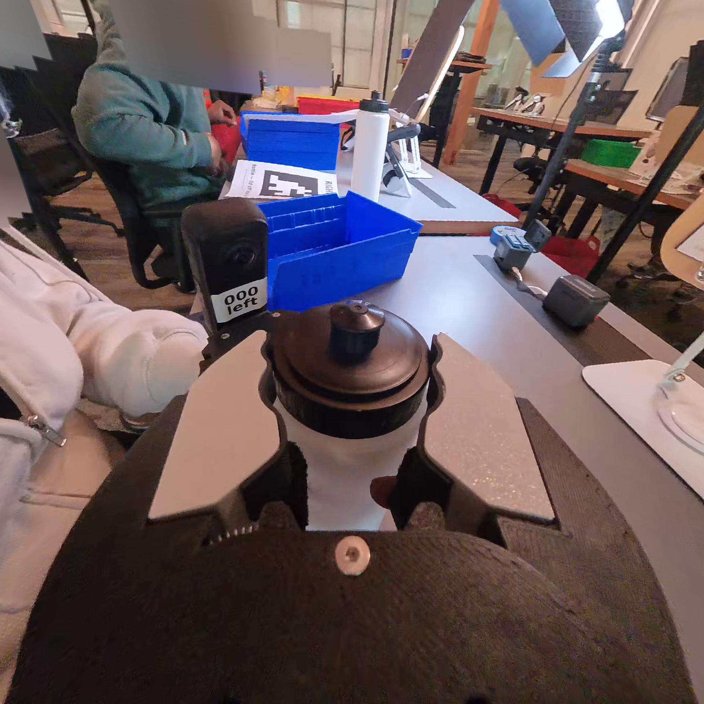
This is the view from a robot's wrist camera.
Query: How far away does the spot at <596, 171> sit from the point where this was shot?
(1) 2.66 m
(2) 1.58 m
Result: (2)
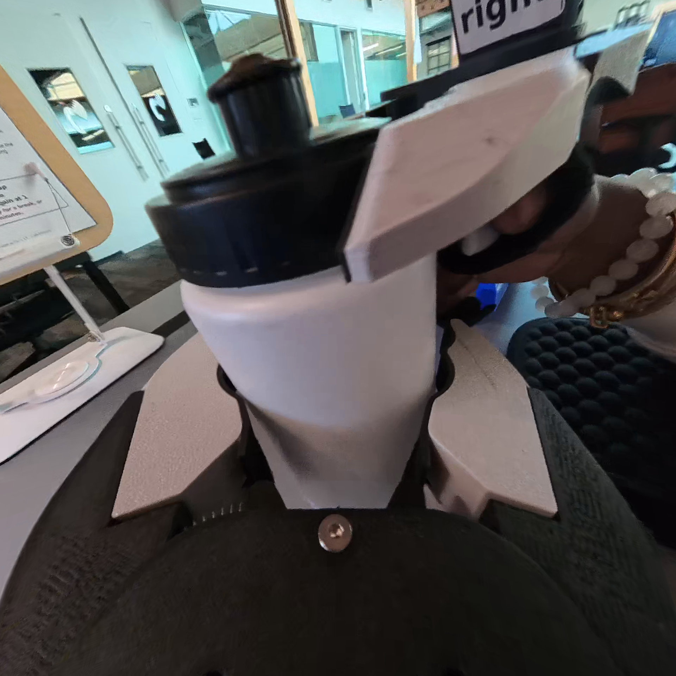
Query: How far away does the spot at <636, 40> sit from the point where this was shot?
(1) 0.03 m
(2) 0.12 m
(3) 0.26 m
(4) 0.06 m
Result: (4)
